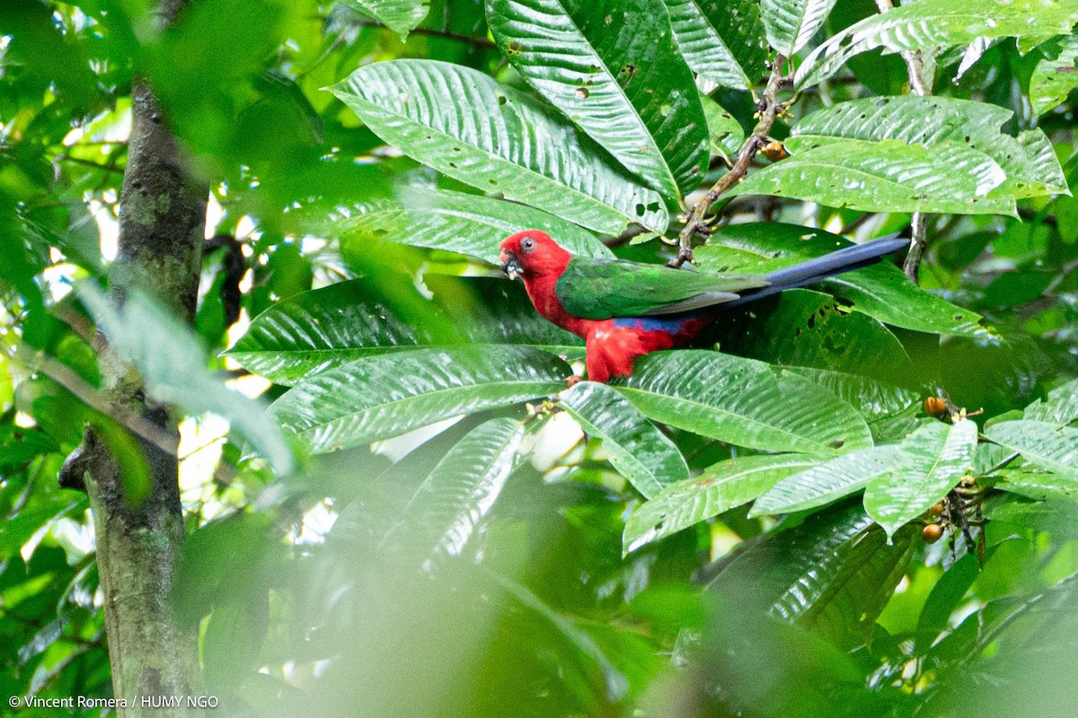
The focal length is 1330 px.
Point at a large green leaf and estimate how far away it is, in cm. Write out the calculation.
Location: (386, 328)
Endpoints: (237, 341), (567, 332)
Apparent size = √((567 − 237)² + (341 − 332)²) = 330 px
Real size ≈ 26.1 cm
Depth = focal length × real size / apparent size = 1330 × 26.1 / 330 = 105.2 cm
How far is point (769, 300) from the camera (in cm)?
114.3
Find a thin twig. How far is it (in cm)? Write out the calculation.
Location: (738, 167)
Endpoints: (674, 266), (783, 57)
Apparent size = √((783 − 674)² + (266 − 57)²) = 236 px
Real size ≈ 20.9 cm
Depth = focal length × real size / apparent size = 1330 × 20.9 / 236 = 117.8 cm
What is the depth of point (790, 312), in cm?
109.8
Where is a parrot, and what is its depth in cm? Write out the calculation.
Location: (650, 294)
Endpoints: (534, 303), (905, 246)
Apparent size = √((905 − 534)² + (303 − 246)²) = 375 px
Real size ≈ 34.2 cm
Depth = focal length × real size / apparent size = 1330 × 34.2 / 375 = 121.3 cm
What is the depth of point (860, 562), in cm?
104.2
